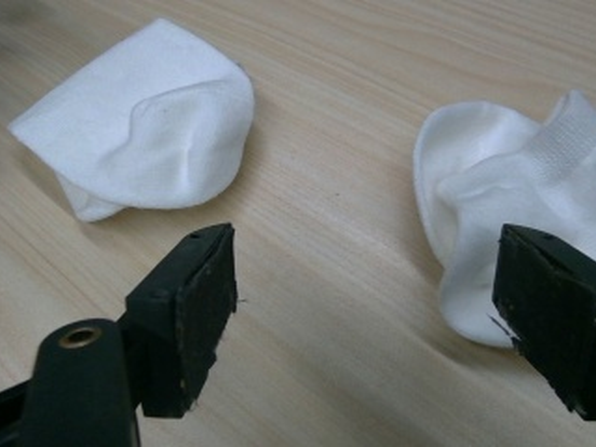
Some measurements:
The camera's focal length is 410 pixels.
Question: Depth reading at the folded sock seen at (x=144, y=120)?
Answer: 14.8 centimetres.

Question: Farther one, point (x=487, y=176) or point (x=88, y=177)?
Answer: Point (x=88, y=177).

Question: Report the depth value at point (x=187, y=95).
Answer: 15.0 centimetres.

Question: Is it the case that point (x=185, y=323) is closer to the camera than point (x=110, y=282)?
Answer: Yes.

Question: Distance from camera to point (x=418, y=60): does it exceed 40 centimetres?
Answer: No.

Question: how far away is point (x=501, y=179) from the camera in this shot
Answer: 12.5 centimetres.

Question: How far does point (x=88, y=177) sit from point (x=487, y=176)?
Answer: 14.0 centimetres.

